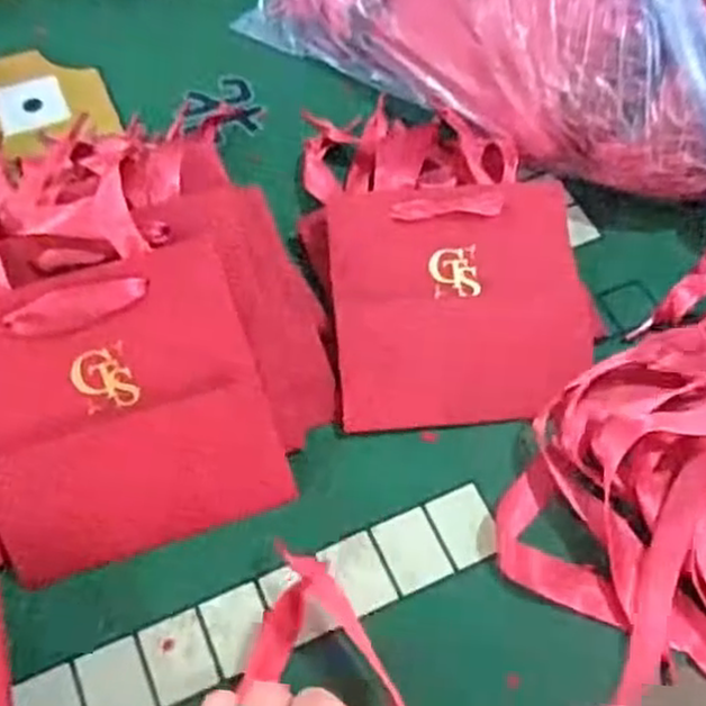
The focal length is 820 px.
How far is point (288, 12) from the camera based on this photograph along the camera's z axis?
0.599 m

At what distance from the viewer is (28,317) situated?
15.37 inches

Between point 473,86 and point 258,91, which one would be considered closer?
point 473,86

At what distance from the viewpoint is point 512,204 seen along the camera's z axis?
18.94 inches

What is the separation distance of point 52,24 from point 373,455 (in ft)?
1.325

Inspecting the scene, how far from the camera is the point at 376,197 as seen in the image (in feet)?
1.574

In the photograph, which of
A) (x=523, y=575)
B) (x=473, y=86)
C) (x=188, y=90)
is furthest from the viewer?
(x=188, y=90)

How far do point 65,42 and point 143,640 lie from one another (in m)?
0.424

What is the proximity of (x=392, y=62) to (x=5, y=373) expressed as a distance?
0.328m

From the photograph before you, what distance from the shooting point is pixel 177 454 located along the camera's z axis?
0.417 meters

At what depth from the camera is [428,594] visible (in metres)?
0.396

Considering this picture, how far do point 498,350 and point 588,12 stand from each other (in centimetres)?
20.1

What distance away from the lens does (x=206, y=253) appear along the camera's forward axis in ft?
1.366

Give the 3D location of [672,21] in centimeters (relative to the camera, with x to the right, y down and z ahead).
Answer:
(18.2, -18.6, 46.6)

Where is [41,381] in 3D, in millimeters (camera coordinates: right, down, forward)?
(-146, 15, 394)

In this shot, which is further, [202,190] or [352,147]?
[352,147]

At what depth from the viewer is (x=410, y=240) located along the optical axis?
1.554 feet

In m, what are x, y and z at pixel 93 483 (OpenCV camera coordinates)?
(-0.127, 0.066, 0.407)

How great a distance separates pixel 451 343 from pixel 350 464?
0.089 m

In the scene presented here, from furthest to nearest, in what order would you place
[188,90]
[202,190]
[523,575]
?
[188,90], [202,190], [523,575]

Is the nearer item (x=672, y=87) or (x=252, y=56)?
(x=672, y=87)

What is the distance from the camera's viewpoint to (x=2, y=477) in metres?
0.395

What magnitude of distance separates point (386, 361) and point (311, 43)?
27.0cm
